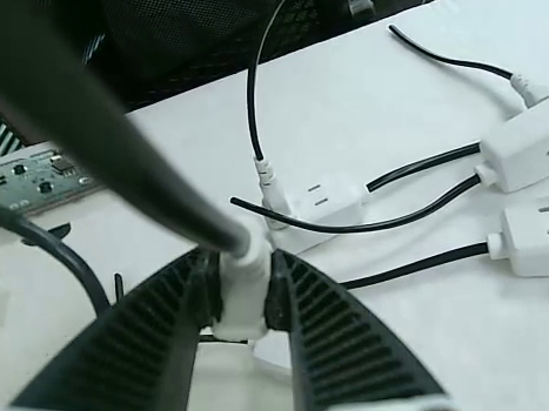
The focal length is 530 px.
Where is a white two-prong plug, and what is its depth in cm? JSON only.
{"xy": [240, 303], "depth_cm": 12.6}
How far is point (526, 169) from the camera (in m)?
0.255
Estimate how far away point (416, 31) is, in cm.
40.2
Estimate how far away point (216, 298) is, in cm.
12.6
